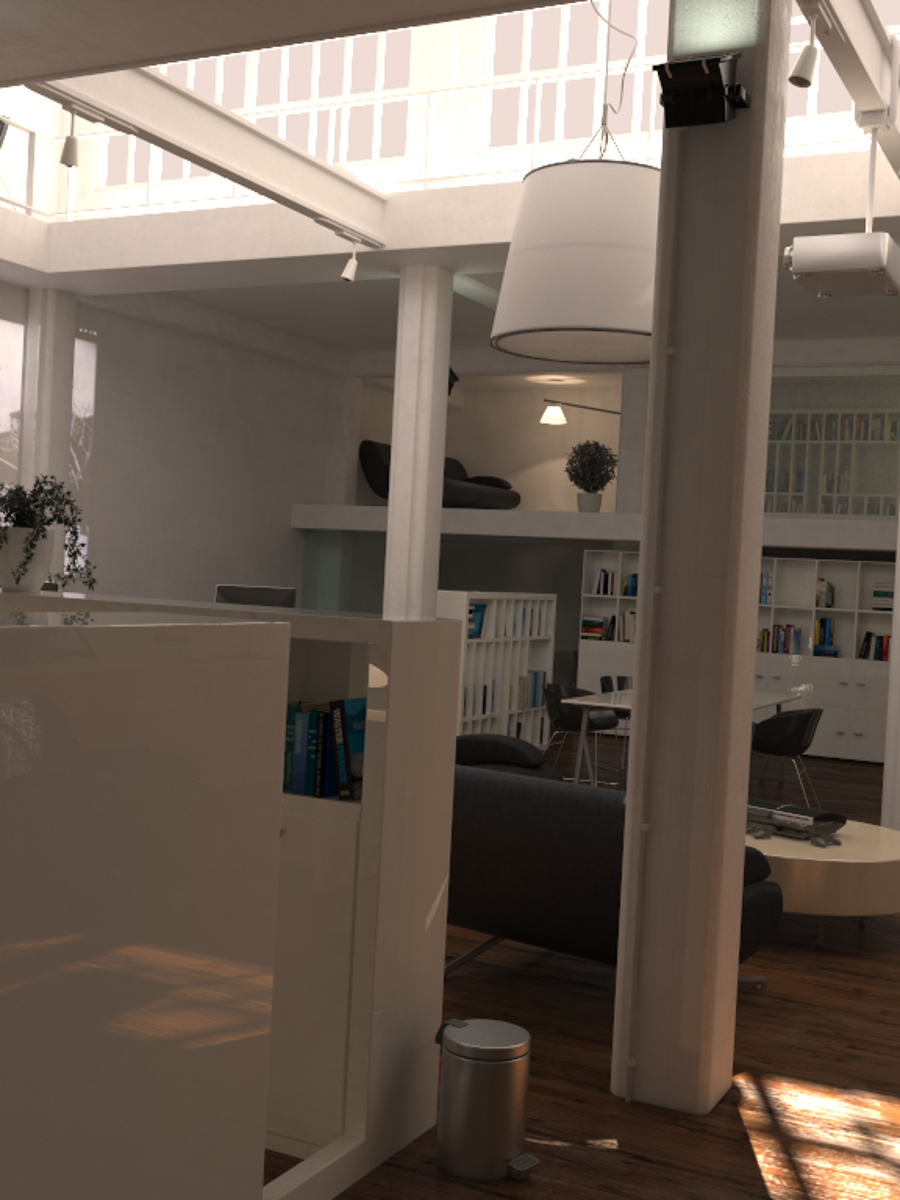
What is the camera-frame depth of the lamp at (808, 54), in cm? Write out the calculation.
Edge pixels: (814, 16), (791, 84)
Physical size across the view ≈ 36.1 cm
Size in the image = √((814 - 791)² + (84 - 16)²) = 72 px
Focal length ≈ 1390 px
Distance = focal length · physical size / size in the image = 1390 · 36.1 / 72 = 696.9 cm
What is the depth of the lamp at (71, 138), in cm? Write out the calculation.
Edge pixels: (75, 114), (64, 166)
Physical size across the view ≈ 34.7 cm
Size in the image = √((75 - 64)² + (166 - 114)²) = 53 px
Distance = focal length · physical size / size in the image = 1390 · 34.7 / 53 = 910.1 cm
